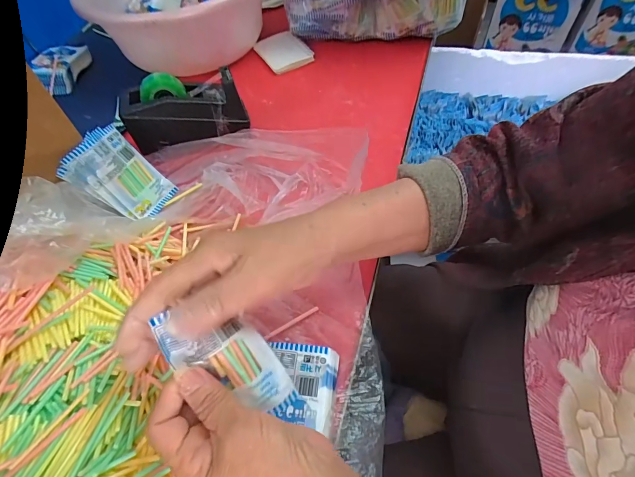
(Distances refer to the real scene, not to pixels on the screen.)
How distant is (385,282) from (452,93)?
2.567 feet

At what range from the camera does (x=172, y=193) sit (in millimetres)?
450

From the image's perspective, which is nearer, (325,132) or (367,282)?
(367,282)

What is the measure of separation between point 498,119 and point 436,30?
0.408m

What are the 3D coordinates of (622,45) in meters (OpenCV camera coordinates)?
(1.758, -1.113, 2.007)

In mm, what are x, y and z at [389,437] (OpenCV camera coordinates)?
(98, 271, 475)

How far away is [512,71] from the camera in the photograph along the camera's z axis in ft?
3.014

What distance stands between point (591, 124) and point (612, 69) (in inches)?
35.68

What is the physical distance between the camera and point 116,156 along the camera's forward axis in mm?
394

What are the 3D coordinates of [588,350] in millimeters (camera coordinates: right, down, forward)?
(166, 69, 214)

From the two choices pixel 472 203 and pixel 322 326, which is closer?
pixel 472 203

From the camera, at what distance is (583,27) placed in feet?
6.468

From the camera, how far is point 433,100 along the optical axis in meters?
0.978

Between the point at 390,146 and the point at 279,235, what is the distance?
0.316m

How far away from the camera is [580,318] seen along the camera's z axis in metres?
0.221

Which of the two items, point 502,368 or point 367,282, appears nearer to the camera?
point 367,282

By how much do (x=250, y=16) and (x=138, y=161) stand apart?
356 millimetres

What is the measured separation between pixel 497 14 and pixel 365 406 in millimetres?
2533

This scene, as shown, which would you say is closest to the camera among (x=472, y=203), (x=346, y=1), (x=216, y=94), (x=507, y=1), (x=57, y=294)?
(x=472, y=203)

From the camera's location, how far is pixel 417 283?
1.390ft

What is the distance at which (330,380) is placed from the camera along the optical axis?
28.8 centimetres

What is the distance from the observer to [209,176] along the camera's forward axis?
17.35 inches

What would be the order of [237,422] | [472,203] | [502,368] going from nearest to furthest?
[237,422] → [472,203] → [502,368]
